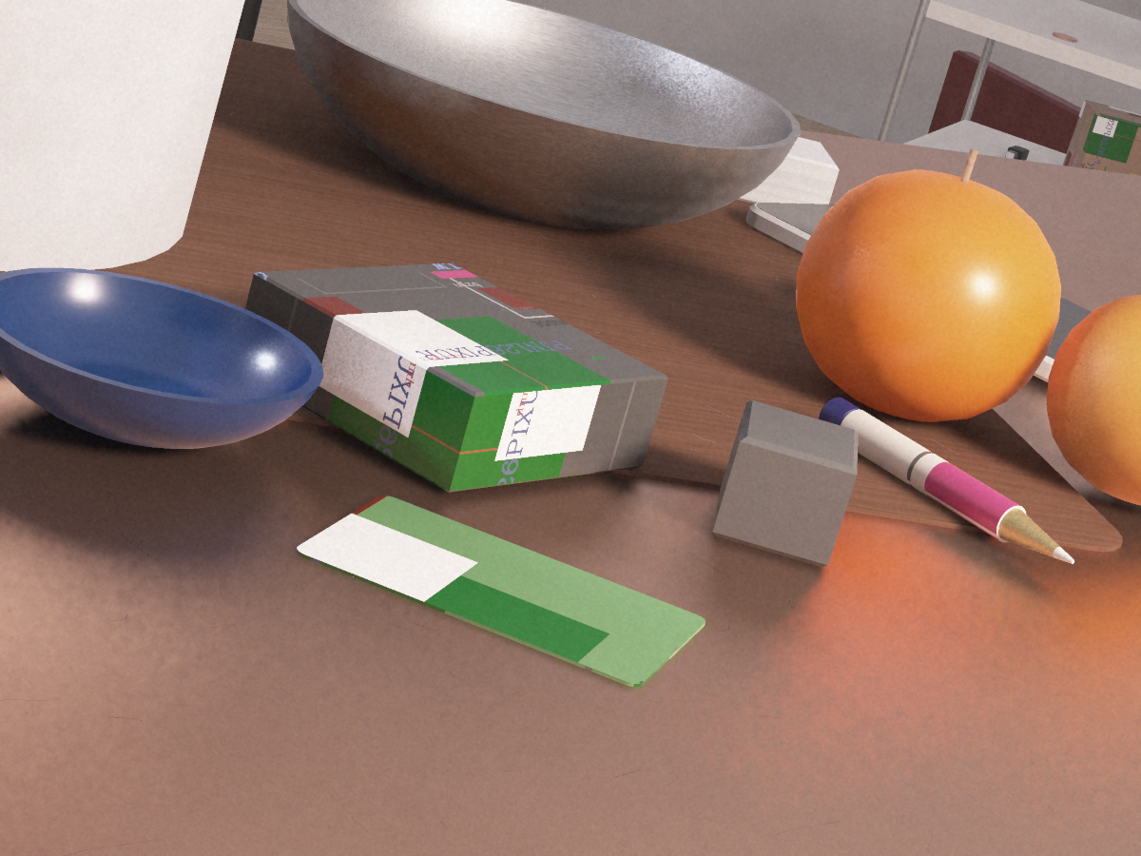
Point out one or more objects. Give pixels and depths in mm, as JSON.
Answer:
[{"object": "bowl", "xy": [148, 355], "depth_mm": 758}, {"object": "box", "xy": [462, 375], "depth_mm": 744}]

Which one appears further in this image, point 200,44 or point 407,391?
point 200,44

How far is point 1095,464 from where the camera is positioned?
871mm

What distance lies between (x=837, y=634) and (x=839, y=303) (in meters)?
0.177

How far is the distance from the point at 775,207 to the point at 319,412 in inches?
14.08

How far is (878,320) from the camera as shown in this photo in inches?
34.34

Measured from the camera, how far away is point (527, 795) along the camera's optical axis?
59.5 cm

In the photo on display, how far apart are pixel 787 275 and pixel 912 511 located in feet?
0.730

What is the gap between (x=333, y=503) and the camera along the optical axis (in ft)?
2.355

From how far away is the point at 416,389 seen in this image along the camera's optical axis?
2.445 feet

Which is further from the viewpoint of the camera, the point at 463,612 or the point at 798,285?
the point at 798,285

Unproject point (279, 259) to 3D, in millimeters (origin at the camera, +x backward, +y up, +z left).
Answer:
(-891, 50, 86)

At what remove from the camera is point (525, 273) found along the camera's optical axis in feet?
3.111

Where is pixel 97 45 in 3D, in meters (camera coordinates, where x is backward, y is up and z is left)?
(-0.798, 0.102, 0.126)

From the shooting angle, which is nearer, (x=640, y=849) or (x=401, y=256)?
(x=640, y=849)

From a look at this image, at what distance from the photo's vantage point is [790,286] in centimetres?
102.1

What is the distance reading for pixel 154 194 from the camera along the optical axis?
2.770 ft

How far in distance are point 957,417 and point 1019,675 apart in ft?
0.572
